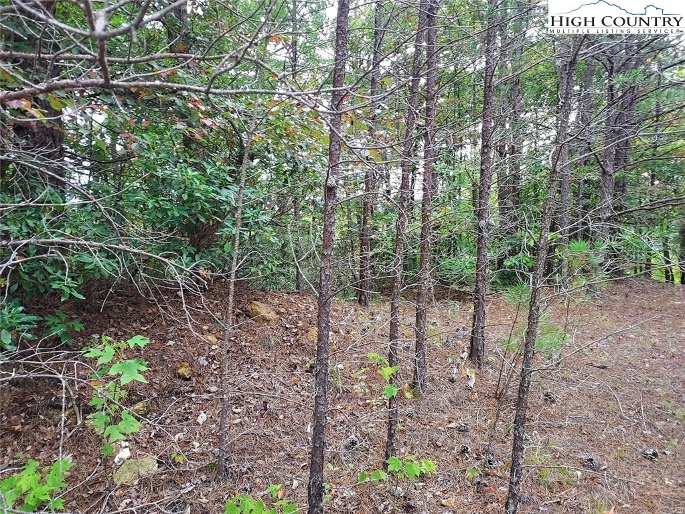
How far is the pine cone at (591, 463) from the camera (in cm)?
280.0
